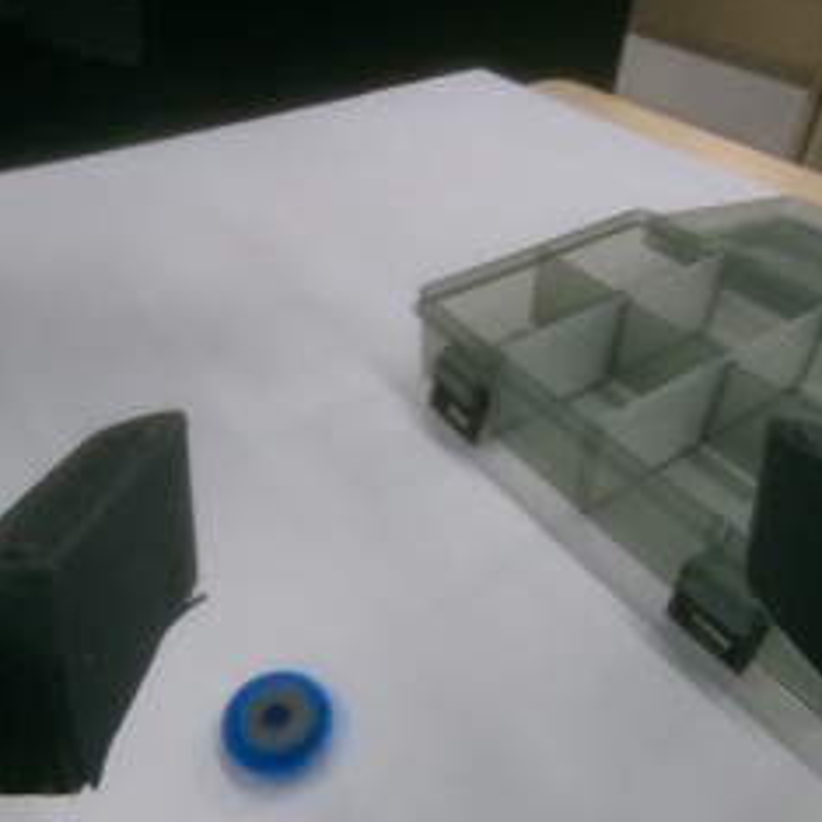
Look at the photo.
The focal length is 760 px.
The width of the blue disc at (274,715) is 2.8 cm.
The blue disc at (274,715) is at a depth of 20.1 cm.
